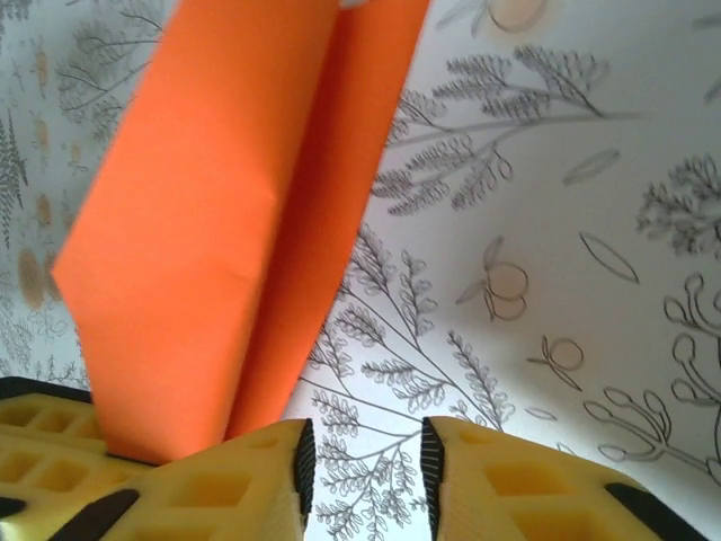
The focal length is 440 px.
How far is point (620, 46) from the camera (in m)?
0.084
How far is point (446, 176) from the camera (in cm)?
10.7
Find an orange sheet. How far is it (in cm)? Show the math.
Location: (163, 259)
Opposite edges: (92, 190), (272, 239)
Size in the image = sqrt((272 - 92)**2 + (239 - 190)**2) = 187 px
Real size ~ 4.0 cm
Depth = focal length * real size / size in the image = 440 * 4.0 / 187 = 9.4 cm
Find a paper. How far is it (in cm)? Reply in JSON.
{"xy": [546, 256], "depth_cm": 9.6}
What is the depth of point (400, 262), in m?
0.118
